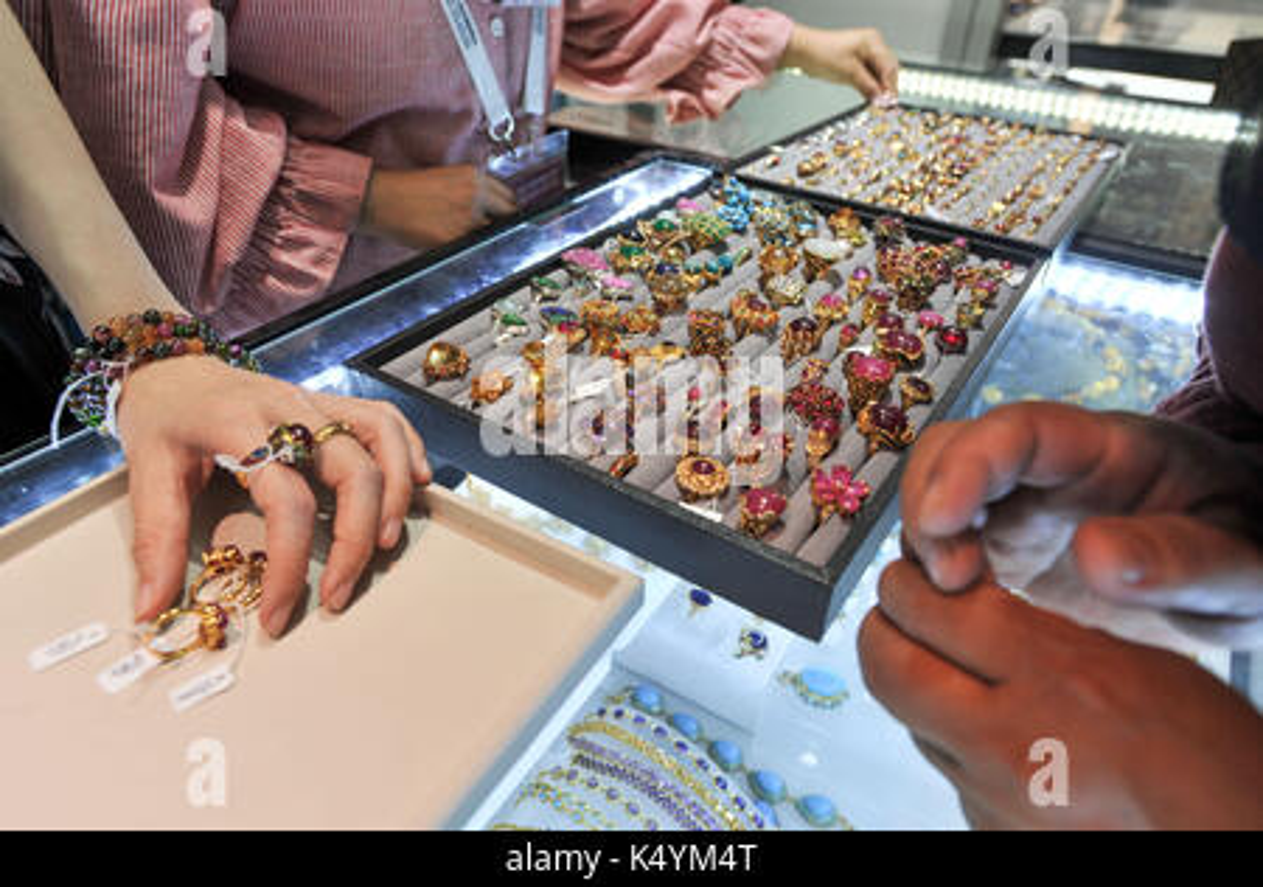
Of the shirt cuff near (298, 234) and the beaded bracelet near (133, 355), which has the smaller depth? -> the beaded bracelet
What's the camera depth reading for the white price tag near (68, 647)? Measure in millimeters. Roughly is fine. -> 314 millimeters
What's the camera depth reading for the ring on finger near (273, 453)? Measure in millimeters. Roughly is fine. -> 339 millimeters
Estimate the distance between the camera and point (646, 419). Measure in millimeters. Roughly is fine. -> 481 millimeters
Tell me how far it is between the white price tag near (68, 647) and the shirt cuff near (298, 234). Measure in millimeters. Roughly is fine. -> 307 millimeters
What depth would a depth sensor at the camera report for point (206, 276)? Measure in millimeters. Roughly is fine. -> 521 millimeters
From where this photo was taken, how far away is point (296, 259)? Measure in millimeters. Roughly is fine. -> 561 millimeters
what is distance of point (537, 284) to the camera
Measure in millimeters. Roughly is fine. -> 554 millimeters
